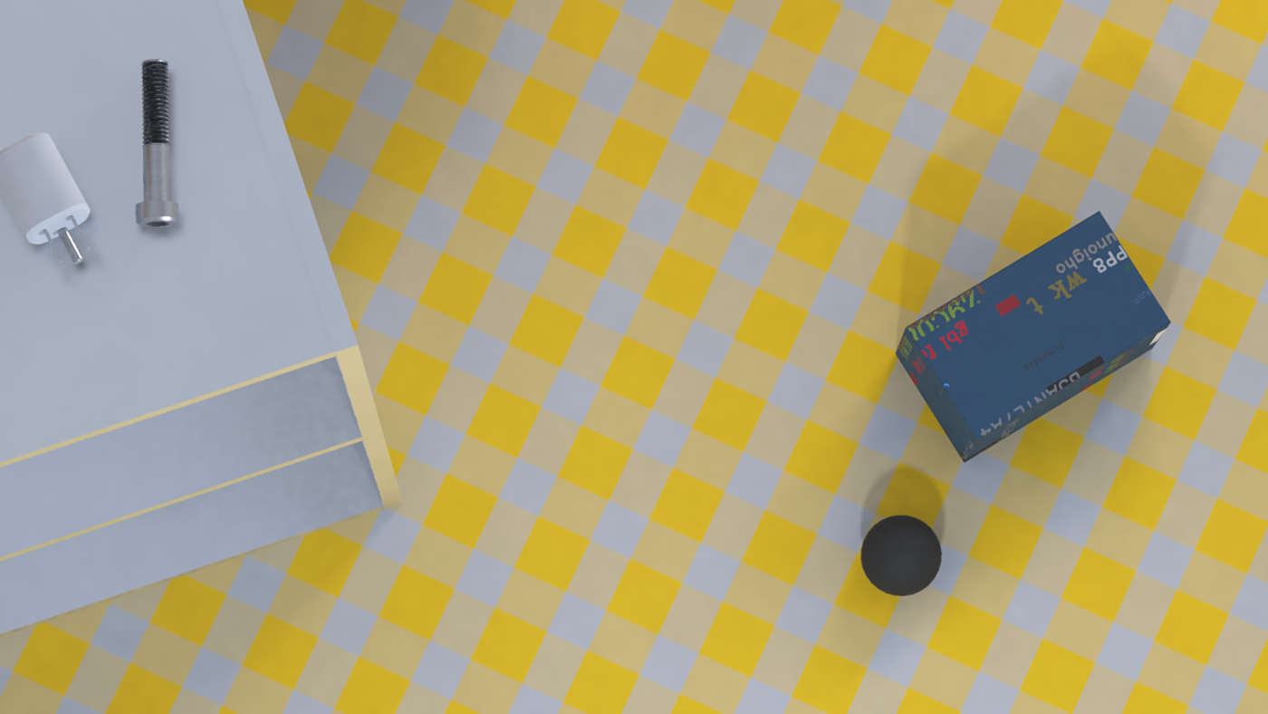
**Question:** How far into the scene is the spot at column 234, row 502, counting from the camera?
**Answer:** Judging by eye, the spot at column 234, row 502 is 2.24 meters from the camera.

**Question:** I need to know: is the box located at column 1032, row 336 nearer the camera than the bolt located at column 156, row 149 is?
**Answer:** Nope.

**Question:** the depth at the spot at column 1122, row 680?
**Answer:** The photo places the spot at column 1122, row 680 at a depth of 2.24 meters.

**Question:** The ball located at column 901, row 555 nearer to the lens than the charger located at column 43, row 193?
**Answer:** Nope.

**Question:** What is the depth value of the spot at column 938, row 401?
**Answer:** Seen from the camera, the spot at column 938, row 401 lies at a depth of 2.23 meters.

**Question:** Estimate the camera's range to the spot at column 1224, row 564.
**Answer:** The range from the camera to the spot at column 1224, row 564 is 2.25 meters.

